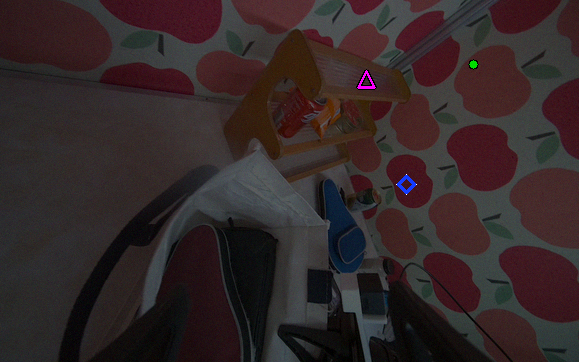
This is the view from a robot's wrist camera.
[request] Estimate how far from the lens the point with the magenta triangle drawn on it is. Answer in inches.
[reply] approx. 18.8in
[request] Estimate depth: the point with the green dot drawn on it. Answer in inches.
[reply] approx. 23.3in
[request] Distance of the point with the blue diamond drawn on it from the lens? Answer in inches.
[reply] approx. 29.6in
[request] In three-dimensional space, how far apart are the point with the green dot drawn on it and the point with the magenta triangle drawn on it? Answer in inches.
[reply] approx. 15.3in
